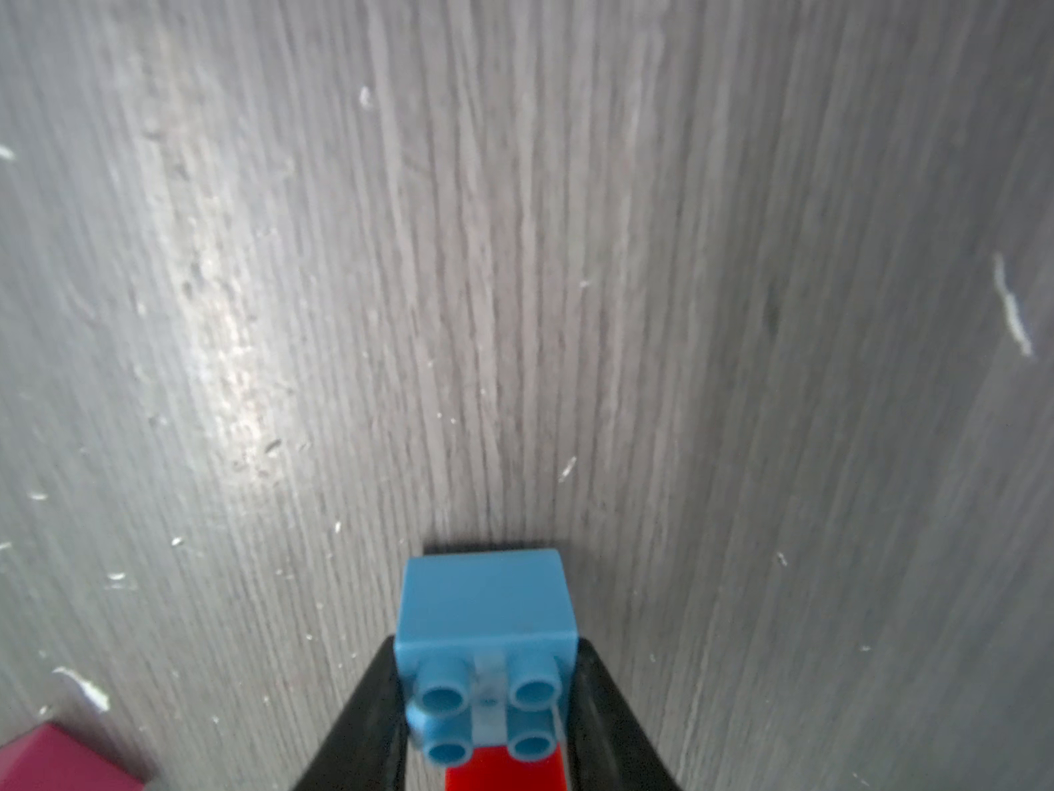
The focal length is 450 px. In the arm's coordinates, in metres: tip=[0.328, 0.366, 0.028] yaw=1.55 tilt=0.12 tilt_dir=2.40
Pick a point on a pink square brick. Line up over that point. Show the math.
Pink square brick: at (40, 768)
Where the gripper would land: (507, 658)
Gap right in the image ≈ -0.110 m
Gap up in the image ≈ -0.033 m
Image right, in the arm's axes = (cos(yaw), sin(yaw)) = (cos(1.55), sin(1.55)) = (0.021, 1.000)
Image up, in the arm's axes = (-sin(yaw), cos(yaw)) = (-1.000, 0.021)
Move = gap right × image right + gap up × image up = -0.110 × (0.021, 1.000) + (-0.033) × (-1.000, 0.021) = (0.031, -0.111) m
Target = tip + move = (0.328, 0.366) + (0.031, -0.111) = (0.359, 0.255) m
Distance to move = √(0.031² + (-0.111)²) = 0.115 m
Lined up before moving (within 0.02 m)? 0.115 ≥ 0.02, so no
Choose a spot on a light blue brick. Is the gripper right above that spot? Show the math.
Light blue brick: at (485, 643)
Where the gripper would land: (507, 658)
Gap right in the image ≈ -0.004 m
Gap up in the image ≈ 0.018 m
Image right, in the arm's axes = (cos(yaw), sin(yaw)) = (cos(1.55), sin(1.55)) = (0.021, 1.000)
Image up, in the arm's axes = (-sin(yaw), cos(yaw)) = (-1.000, 0.021)
Move = gap right × image right + gap up × image up = -0.004 × (0.021, 1.000) + 0.018 × (-1.000, 0.021) = (-0.018, -0.004) m
Target = tip + move = (0.328, 0.366) + (-0.018, -0.004) = (0.310, 0.362) m
Distance to move = √((-0.018)² + (-0.004)²) = 0.018 m
Lined up (within 0.02 m)? 0.018 < 0.02, so yes
